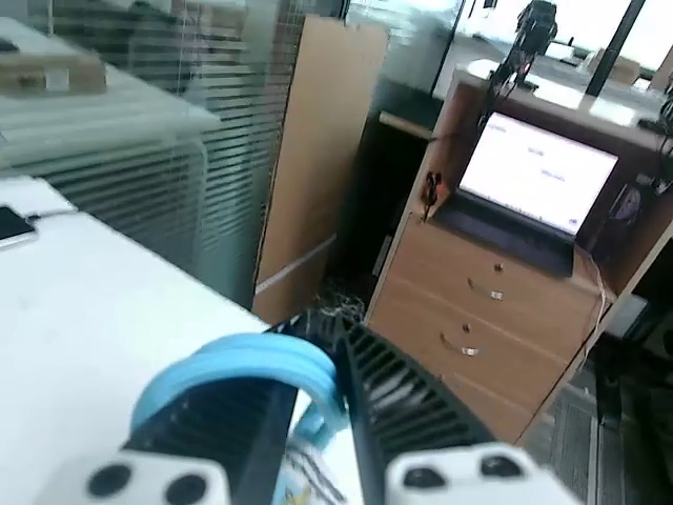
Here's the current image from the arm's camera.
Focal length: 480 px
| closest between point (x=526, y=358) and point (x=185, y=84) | point (x=185, y=84) |
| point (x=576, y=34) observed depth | 190 cm |
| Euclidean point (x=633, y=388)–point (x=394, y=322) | 130 cm |
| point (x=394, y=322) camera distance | 142 cm |
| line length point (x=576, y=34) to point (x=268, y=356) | 222 cm |
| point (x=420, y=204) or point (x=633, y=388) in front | point (x=420, y=204) |
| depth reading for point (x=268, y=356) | 11 cm |
